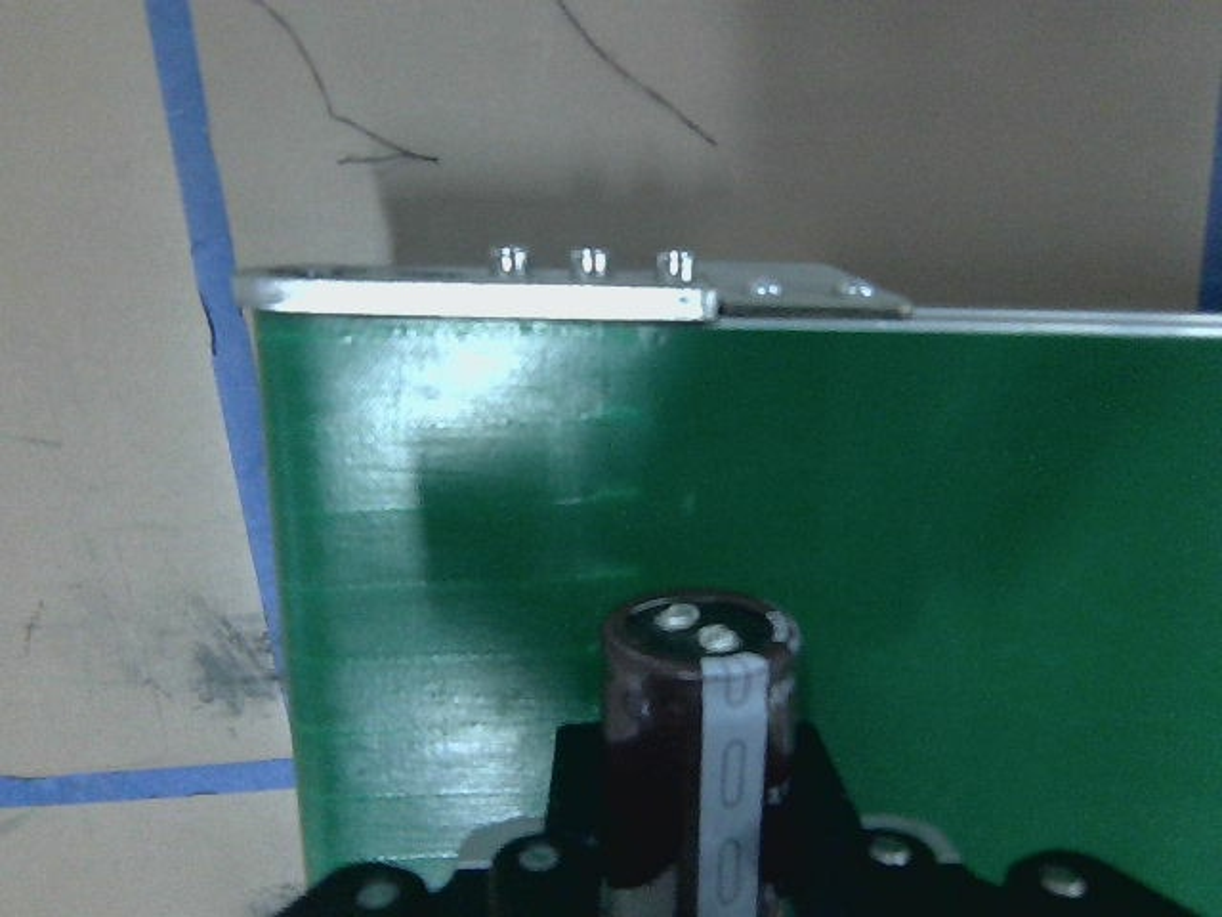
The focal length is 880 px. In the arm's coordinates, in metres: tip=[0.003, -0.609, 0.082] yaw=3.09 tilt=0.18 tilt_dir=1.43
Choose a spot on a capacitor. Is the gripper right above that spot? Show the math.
Capacitor: at (697, 698)
Spot straight below the gripper: (684, 778)
Offset right in the image ≈ 0.000 m
Offset up in the image ≈ 0.033 m
Image right, in the arm's axes = (cos(yaw), sin(yaw)) = (cos(3.09), sin(3.09)) = (-0.999, 0.052)
Image up, in the arm's axes = (-sin(yaw), cos(yaw)) = (-0.052, -0.999)
Move = offset right × image right + offset up × image up = 0.000 × (-0.999, 0.052) + 0.033 × (-0.052, -0.999) = (-0.002, -0.033) m
Goal = tip + move = (0.003, -0.609) + (-0.002, -0.033) = (0.001, -0.642) m
Length of the move = √((-0.002)² + (-0.033)²) = 0.033 m
Lined up (within 0.02 m)? 0.033 ≥ 0.02, so no
